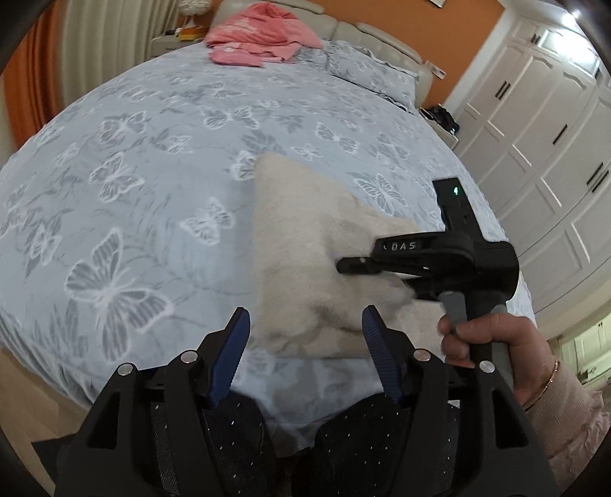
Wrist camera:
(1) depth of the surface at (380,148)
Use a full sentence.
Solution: In camera coordinates, the surface at (380,148) has a depth of 63.9 centimetres.
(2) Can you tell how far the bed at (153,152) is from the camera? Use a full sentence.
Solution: The bed at (153,152) is at a depth of 32.8 centimetres.
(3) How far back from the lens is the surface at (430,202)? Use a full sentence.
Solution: The estimated depth of the surface at (430,202) from the camera is 56.5 centimetres.
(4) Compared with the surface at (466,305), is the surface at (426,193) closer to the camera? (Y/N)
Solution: N
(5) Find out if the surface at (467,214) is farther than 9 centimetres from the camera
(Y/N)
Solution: Y
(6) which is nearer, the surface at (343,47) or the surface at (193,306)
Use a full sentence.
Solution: Of the surface at (343,47) and the surface at (193,306), the shallower in depth is the surface at (193,306).
